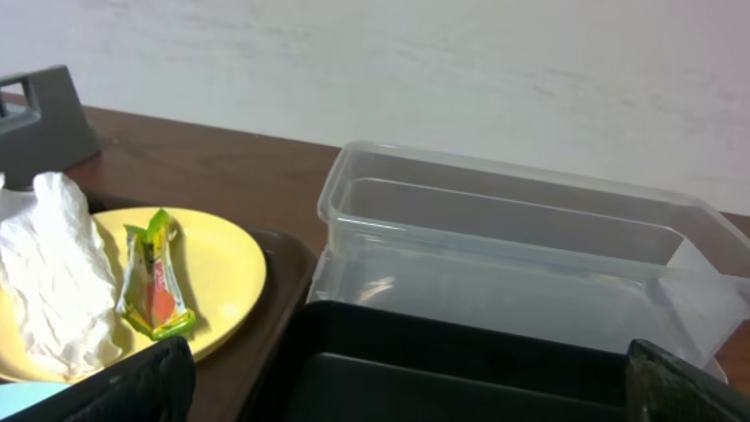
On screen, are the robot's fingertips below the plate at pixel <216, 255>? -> Yes.
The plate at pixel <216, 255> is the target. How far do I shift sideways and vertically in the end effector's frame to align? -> Left 15.7cm and down 10.8cm.
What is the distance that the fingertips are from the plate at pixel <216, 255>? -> Approximately 31.1cm.
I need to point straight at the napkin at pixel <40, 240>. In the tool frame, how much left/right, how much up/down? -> Left 26.6cm and down 7.5cm.
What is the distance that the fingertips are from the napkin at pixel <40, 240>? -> Approximately 34.4cm.
